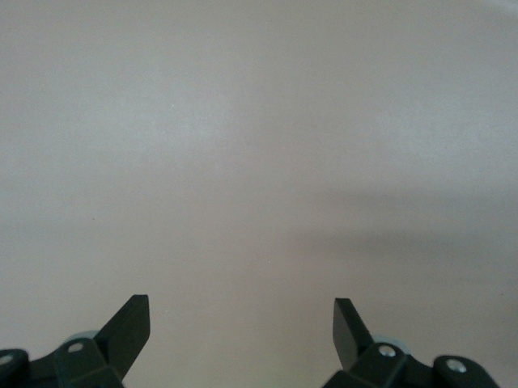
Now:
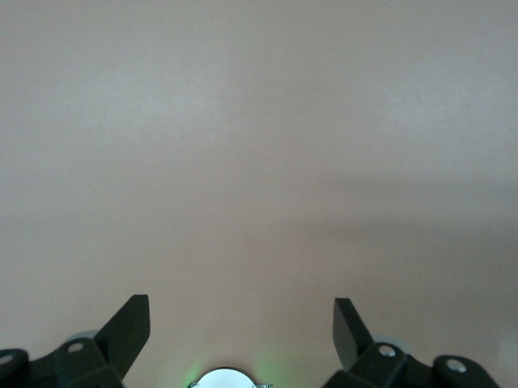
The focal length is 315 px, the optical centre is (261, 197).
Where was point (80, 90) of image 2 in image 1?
[83, 118]
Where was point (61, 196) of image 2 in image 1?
[58, 225]
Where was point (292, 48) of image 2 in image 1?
[302, 78]
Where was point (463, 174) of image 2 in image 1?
[480, 210]
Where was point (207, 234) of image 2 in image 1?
[209, 269]
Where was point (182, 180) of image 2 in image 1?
[184, 211]
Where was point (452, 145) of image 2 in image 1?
[468, 180]
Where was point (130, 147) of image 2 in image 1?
[132, 176]
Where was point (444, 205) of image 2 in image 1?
[461, 243]
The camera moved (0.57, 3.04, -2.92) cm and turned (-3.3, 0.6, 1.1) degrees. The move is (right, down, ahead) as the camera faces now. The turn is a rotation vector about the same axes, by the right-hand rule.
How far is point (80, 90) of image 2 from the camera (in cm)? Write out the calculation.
In image 1: (83, 118)
Lens distortion: small
Without the rotation = (83, 118) rotated by (3.3, -0.6, -1.1) degrees = (74, 101)
Disparity in y = 101 - 90 = 11 px
Pixels from centre = 101 - 197 = -96 px
Depth = (focal length * move down - pixels from centre * move ahead) / disparity = (315 * 3.04 - (-96) * (-2.92)) / 11 = (957.6 - 280.32) / 11 = 677.28 / 11 = 61.6 cm
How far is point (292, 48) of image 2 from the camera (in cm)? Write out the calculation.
In image 1: (302, 78)
Lens distortion: small
Without the rotation = (302, 78) rotated by (3.3, -0.6, -1.1) degrees = (297, 56)
Disparity in y = 56 - 48 = 8 px, too small to triangulate
Depth by eye ≈ 58.9 cm
